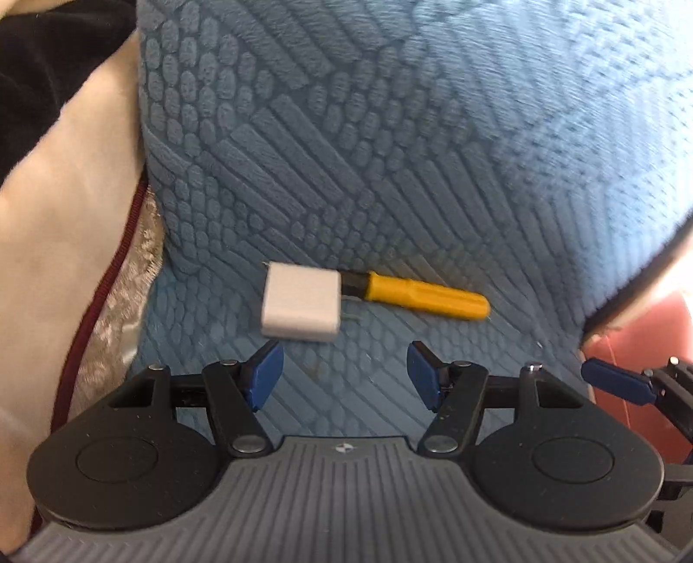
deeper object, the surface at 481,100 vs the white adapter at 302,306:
the white adapter at 302,306
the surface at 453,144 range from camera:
139 millimetres
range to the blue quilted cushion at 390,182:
158 millimetres
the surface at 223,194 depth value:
155 millimetres
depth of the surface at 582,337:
242 millimetres
